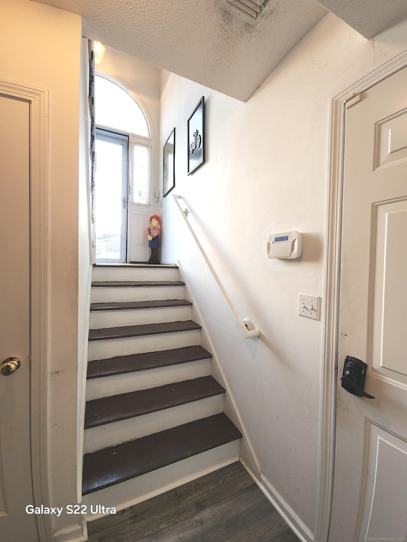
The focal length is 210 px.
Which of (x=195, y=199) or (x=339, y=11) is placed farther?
(x=195, y=199)

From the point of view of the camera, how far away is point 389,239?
72 cm

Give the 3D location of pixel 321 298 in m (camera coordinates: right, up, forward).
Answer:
(0.53, -0.12, 0.93)

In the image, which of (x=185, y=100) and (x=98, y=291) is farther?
(x=185, y=100)

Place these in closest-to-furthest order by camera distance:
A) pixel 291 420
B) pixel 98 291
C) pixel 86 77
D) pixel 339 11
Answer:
pixel 339 11 → pixel 291 420 → pixel 86 77 → pixel 98 291

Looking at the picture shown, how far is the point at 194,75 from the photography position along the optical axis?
1195mm

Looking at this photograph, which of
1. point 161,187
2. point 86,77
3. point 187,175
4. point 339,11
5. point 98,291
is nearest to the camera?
point 339,11

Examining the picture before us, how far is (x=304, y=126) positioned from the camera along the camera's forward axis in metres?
1.01

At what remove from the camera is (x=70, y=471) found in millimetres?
994

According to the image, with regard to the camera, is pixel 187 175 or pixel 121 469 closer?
pixel 121 469

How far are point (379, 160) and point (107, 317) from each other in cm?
200

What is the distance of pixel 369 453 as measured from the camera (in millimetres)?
781

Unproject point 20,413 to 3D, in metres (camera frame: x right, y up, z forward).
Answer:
(-0.81, -0.63, 0.92)

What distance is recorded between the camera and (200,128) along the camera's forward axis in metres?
2.00

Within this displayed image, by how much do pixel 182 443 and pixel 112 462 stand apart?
424 mm

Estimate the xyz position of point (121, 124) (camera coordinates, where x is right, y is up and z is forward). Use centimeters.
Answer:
(-141, 252, 355)

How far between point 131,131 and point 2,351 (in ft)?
12.9

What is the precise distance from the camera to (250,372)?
4.51 feet

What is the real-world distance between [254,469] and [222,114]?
259cm

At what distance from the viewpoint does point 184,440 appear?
138cm

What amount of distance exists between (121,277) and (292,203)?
1901 mm

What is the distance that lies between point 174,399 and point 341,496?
0.98 meters

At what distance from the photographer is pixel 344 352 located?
85 centimetres
